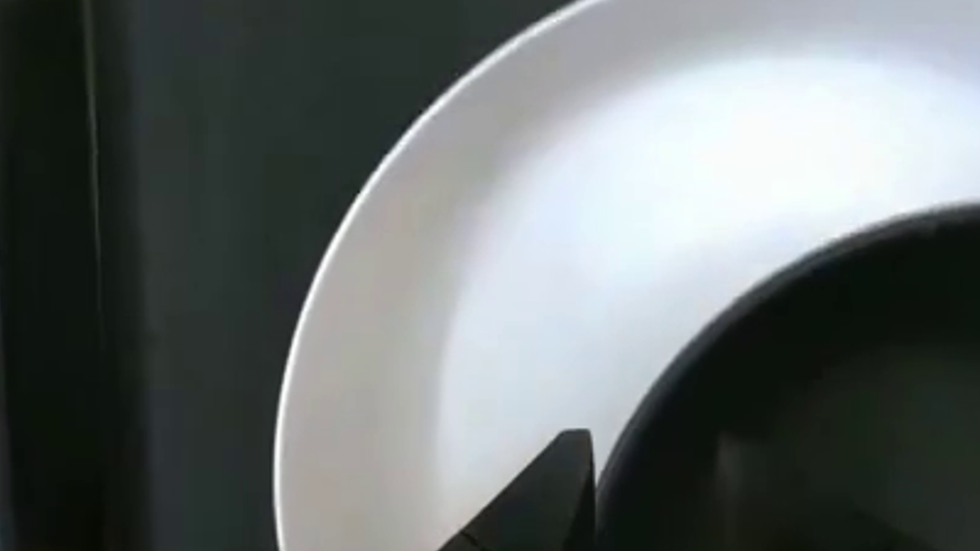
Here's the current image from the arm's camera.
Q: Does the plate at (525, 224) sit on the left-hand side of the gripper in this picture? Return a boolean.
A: true
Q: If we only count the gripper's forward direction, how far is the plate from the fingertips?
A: 12.5 cm
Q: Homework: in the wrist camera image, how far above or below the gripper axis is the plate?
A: 0.6 cm up
